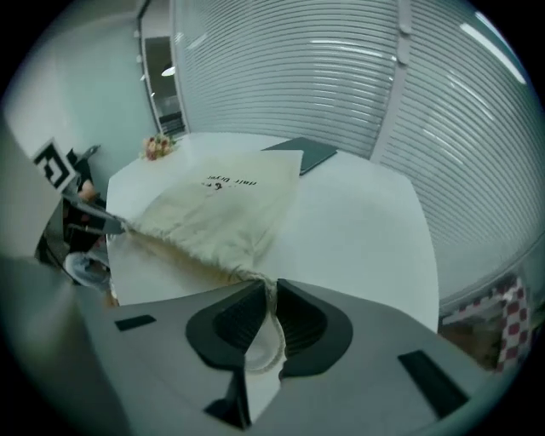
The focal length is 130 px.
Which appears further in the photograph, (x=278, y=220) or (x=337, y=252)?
(x=278, y=220)

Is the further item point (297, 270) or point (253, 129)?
point (253, 129)

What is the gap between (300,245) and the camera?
158 millimetres

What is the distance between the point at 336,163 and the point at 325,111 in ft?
0.641

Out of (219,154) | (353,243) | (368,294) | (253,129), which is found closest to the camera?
(368,294)

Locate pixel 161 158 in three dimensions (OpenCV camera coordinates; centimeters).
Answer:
(-47.3, -24.8, 41.0)

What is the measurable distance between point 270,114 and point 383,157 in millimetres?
434

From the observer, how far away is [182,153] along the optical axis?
0.411 meters

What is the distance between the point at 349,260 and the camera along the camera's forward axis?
141 mm

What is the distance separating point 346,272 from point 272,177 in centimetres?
18.6

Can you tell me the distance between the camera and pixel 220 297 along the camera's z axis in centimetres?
7.0

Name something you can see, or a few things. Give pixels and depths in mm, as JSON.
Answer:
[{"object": "bag", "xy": [216, 212], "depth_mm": 160}]

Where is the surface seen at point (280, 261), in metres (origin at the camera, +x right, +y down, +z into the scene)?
(0.008, 0.052, 0.144)

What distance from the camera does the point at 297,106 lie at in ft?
1.175

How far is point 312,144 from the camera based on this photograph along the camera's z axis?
0.367 m

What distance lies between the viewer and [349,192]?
228 millimetres

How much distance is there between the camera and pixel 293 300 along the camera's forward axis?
3.08 inches

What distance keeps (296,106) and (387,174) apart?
36.7cm
